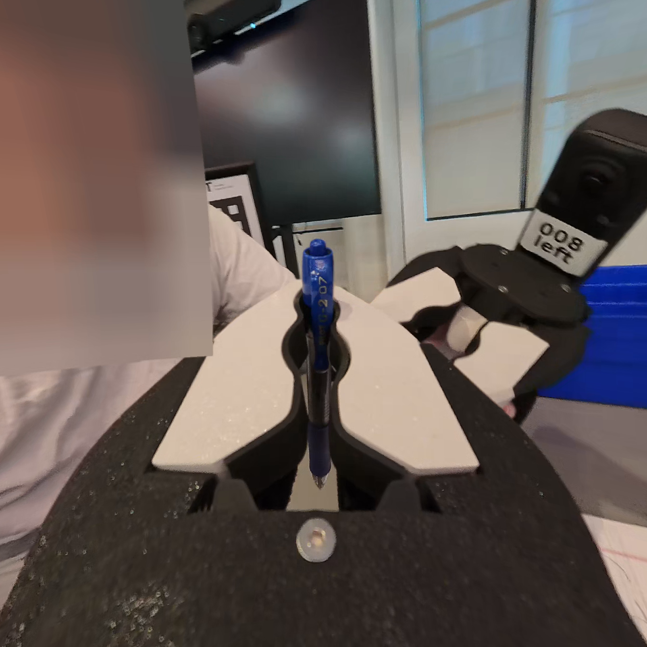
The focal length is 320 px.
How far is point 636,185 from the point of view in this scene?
0.142 meters

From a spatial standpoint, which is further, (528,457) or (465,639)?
(528,457)

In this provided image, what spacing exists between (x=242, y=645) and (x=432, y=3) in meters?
3.324

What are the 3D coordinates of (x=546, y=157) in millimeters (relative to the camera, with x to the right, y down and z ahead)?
(1581, -1184, 2286)

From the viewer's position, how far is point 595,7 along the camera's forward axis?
1933mm

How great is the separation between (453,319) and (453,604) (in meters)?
0.178

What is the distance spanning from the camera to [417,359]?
89 mm

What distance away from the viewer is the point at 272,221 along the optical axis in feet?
6.263

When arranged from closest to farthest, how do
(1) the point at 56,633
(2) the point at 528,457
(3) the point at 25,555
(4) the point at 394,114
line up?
(1) the point at 56,633
(2) the point at 528,457
(3) the point at 25,555
(4) the point at 394,114

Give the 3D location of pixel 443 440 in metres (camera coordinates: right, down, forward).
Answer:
(0.025, 0.024, 0.069)

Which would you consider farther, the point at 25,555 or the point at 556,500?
the point at 25,555

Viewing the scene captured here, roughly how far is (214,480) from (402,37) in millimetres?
3219

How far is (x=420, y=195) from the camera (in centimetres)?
269.5

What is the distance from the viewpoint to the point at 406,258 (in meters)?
2.919

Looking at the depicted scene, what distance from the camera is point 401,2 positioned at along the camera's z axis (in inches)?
90.05

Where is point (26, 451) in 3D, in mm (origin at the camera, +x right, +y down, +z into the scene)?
(-254, 108, 278)

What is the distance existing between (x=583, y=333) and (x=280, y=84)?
1.902 meters

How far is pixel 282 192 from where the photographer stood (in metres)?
1.807

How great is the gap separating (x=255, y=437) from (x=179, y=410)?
0.063ft

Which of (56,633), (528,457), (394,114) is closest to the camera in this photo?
(56,633)

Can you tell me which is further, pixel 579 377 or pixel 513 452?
pixel 579 377

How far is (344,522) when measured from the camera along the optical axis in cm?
5.2
